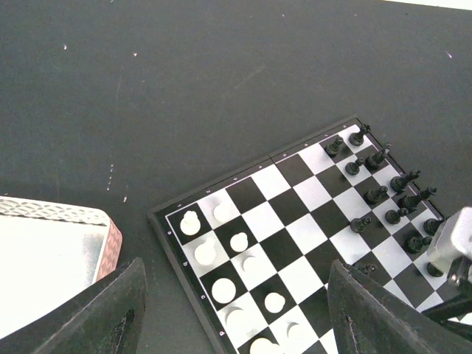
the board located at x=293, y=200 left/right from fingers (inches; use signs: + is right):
2.2
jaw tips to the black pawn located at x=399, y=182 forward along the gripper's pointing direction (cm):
21.4
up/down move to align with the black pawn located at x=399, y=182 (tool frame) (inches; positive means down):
2.7
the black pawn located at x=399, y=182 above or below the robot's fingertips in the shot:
above
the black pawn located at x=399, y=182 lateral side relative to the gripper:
right
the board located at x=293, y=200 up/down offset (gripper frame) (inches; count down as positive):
3.0
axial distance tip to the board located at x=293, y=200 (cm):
18.7
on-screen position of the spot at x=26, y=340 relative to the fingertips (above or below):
below
